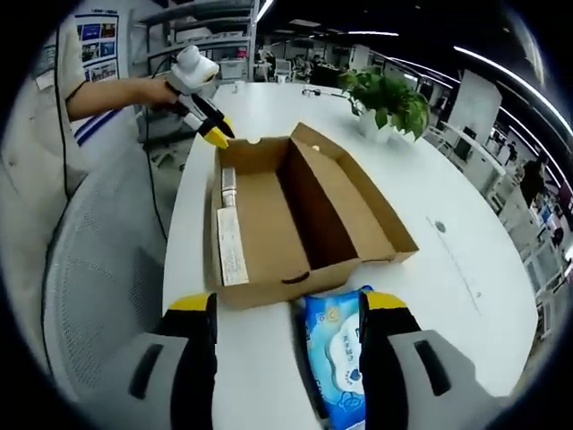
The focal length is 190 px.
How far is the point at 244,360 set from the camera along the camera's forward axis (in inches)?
6.88

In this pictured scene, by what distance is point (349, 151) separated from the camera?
54.9 centimetres

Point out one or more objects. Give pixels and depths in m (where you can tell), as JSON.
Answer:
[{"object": "plant", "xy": [389, 94], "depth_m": 0.461}, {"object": "box", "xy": [305, 206], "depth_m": 0.321}, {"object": "grey mesh chair", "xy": [99, 269]}]

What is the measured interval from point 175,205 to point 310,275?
0.30 metres

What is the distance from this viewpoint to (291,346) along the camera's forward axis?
7.67 inches

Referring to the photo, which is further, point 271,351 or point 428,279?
point 428,279

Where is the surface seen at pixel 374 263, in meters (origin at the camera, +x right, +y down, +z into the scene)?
(0.148, 0.089, 0.288)

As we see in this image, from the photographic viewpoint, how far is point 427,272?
0.28m

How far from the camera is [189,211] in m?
0.33

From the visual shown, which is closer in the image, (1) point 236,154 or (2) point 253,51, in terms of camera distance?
(1) point 236,154

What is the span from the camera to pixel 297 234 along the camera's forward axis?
1.031 ft

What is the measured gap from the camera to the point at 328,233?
255 millimetres

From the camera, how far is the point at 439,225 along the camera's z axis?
1.206 ft

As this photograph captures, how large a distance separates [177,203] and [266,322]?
28.0 centimetres

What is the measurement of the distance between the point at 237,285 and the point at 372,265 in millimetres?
228

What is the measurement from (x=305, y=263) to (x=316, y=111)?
786mm

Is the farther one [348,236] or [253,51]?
[253,51]

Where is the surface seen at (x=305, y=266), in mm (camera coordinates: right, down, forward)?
(27, 83, 275)
